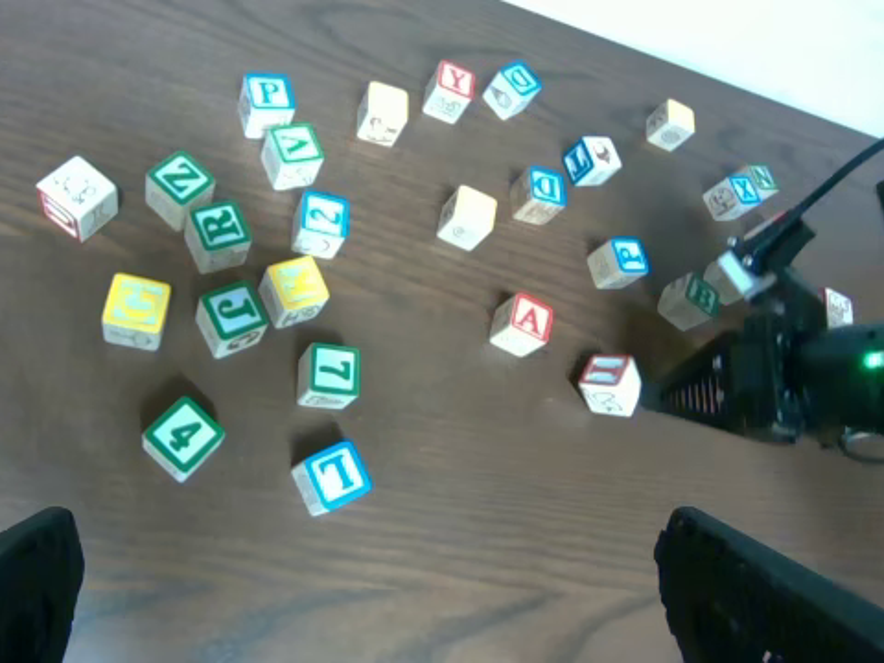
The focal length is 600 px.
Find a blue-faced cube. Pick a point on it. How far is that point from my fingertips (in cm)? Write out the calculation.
Where the fingertips would meet: at (359, 544), depth ≈ 9.5 cm
Blue-faced cube: at (269, 94), depth ≈ 40.4 cm
Forward = object depth − fingertip depth = 40.4 − 9.5 = 30.9 cm
Right of the fingertips ≈ -6.4 cm
Down from the fingertips ≈ -19.5 cm
Total distance = √(forward² + right² + down²) = √(30.9² + (-6.4)² + (-19.5)²) = 37.1 cm
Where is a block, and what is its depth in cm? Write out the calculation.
Position in the image: (76, 192)
Edges: (54, 221), (100, 175)
Size in pixels = √((100 − 54)² + (221 − 175)²) = 65 px
Real size ≈ 3.8 cm
Distance from the camera = focal length × real size / size in pixels = 600 × 3.8 / 65 = 35.1 cm
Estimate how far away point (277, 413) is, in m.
0.359
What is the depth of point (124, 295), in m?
0.323
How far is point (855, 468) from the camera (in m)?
0.507
